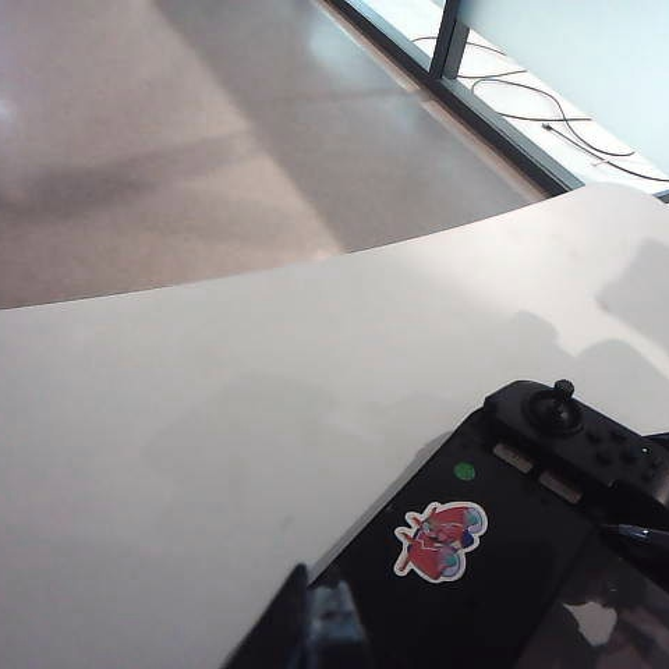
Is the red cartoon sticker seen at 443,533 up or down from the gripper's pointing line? Down
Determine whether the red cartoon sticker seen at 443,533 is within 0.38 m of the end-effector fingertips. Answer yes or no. Yes
